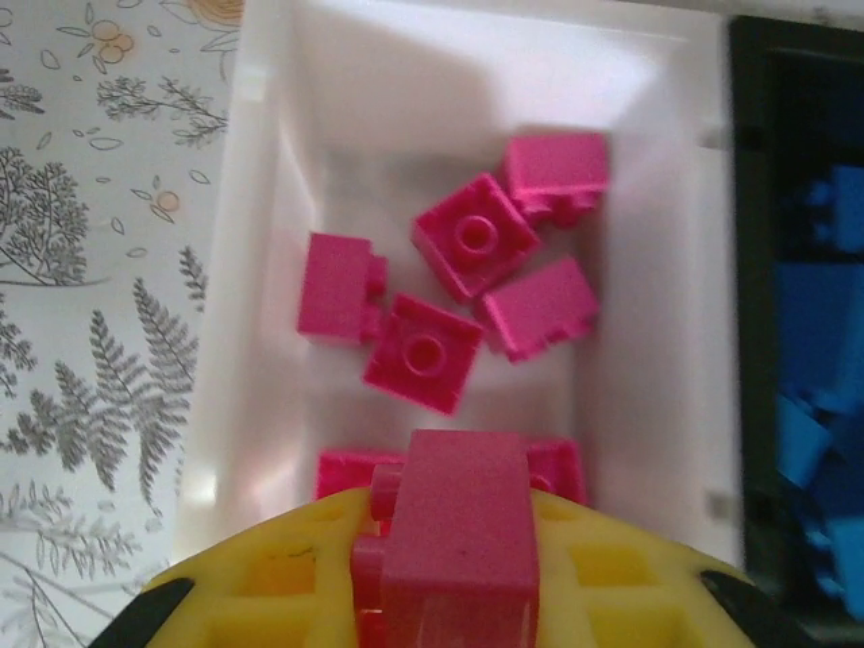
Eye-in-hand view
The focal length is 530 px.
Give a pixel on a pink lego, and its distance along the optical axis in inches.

<456, 527>, 2.8 inches

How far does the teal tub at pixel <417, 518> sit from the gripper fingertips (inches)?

This image doesn't seem to have a teal tub in it.

